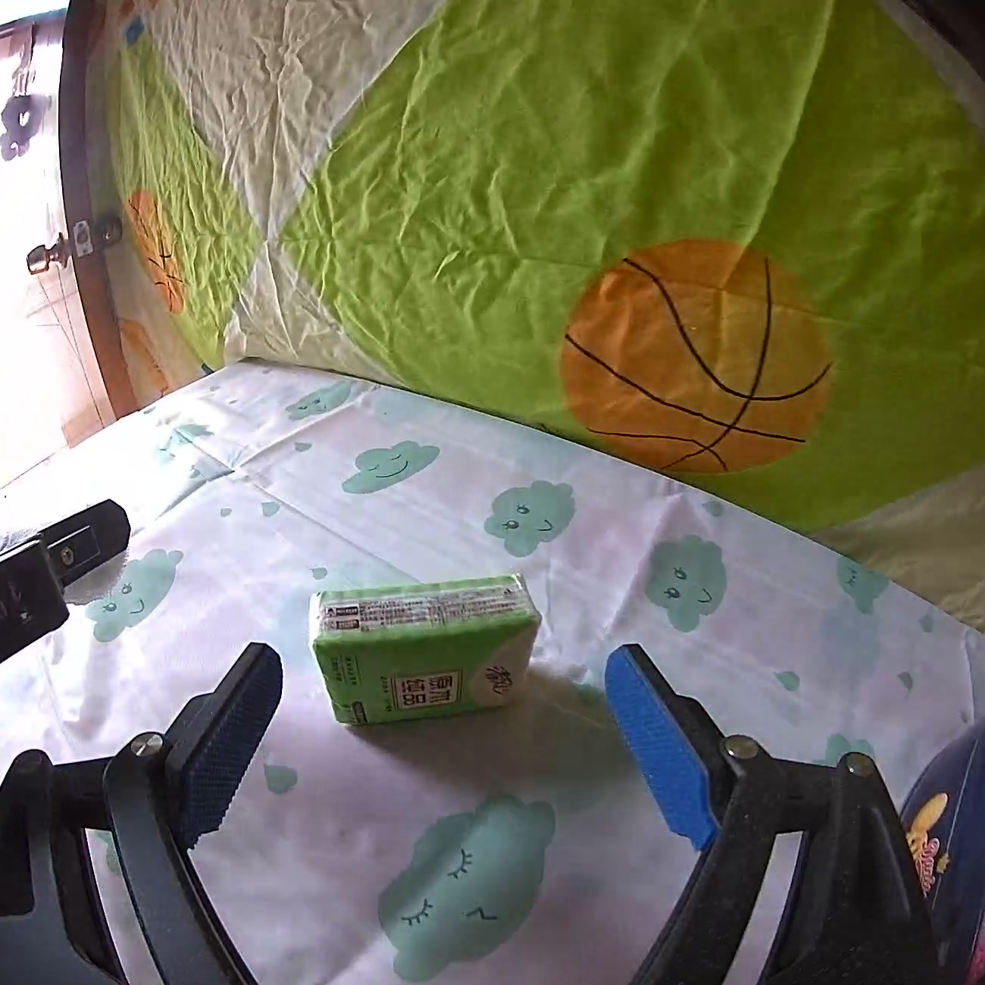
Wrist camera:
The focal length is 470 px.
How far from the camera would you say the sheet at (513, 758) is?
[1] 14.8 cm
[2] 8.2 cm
[1] 14.8 cm
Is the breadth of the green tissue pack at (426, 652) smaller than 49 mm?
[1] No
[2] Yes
[1] No
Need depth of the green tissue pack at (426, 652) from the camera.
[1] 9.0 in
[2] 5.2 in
[2] 5.2 in
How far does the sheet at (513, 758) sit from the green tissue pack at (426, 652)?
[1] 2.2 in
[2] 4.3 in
[1] 2.2 in
